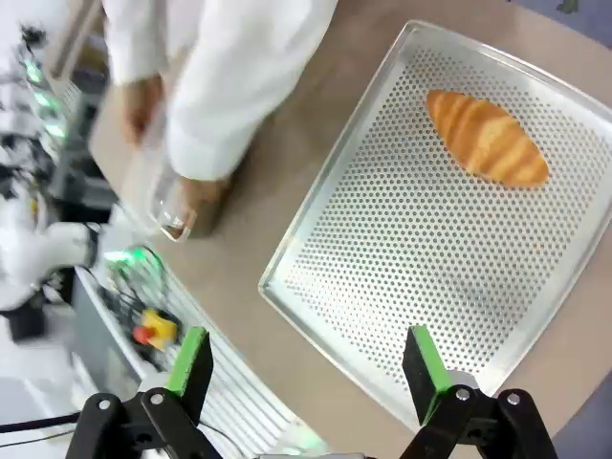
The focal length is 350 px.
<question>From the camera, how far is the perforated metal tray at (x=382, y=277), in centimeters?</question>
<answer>38.0 centimeters</answer>
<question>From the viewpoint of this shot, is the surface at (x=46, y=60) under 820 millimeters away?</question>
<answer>No</answer>
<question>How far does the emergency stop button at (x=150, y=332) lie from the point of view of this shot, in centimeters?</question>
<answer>73.7 centimeters</answer>
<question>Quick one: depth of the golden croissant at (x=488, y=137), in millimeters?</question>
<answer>277 millimeters</answer>
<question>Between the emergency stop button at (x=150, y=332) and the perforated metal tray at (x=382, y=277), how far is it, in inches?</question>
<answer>23.7 inches</answer>
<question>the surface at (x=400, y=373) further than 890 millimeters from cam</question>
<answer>No</answer>
